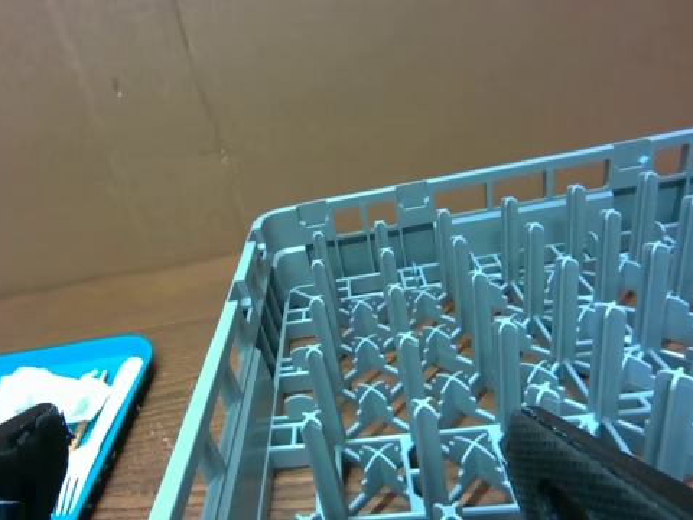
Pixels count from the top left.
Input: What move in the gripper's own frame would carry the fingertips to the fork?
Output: 6.1 inches to the left / 8.3 inches down / 7.3 inches forward
